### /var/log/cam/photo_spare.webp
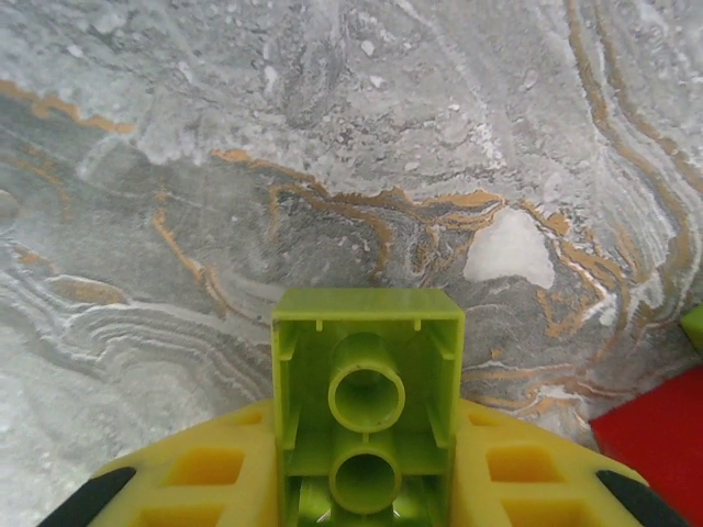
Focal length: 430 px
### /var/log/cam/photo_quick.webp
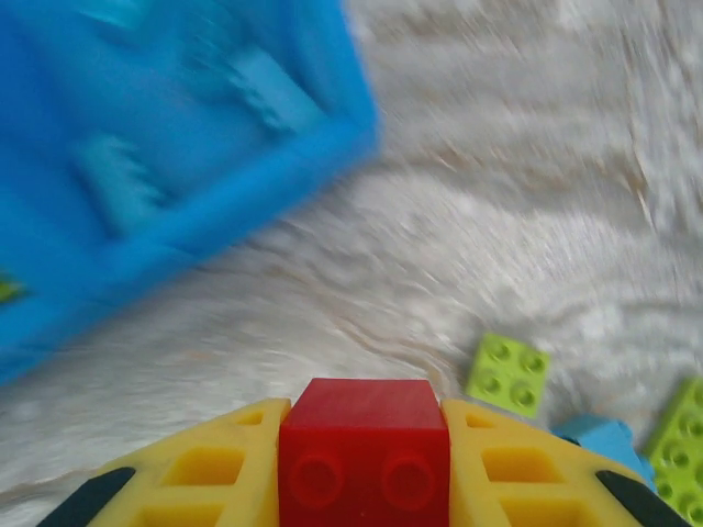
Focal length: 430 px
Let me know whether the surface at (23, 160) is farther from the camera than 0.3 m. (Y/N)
N

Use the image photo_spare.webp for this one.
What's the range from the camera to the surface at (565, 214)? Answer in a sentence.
It's roughly 0.097 m from the lens.

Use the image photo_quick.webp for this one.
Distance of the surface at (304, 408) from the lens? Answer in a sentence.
The surface at (304, 408) sits about 0.083 m away.

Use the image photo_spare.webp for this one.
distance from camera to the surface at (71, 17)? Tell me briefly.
Looks like 0.085 m.

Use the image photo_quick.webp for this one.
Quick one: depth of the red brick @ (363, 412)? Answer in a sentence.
It's about 0.080 m away.

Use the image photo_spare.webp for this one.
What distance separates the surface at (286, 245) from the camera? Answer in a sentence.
I'd say 0.094 m.

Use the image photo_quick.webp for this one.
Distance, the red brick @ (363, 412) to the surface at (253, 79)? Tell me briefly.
Estimated: 0.204 m.

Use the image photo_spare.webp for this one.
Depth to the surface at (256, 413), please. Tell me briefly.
Around 0.082 m.

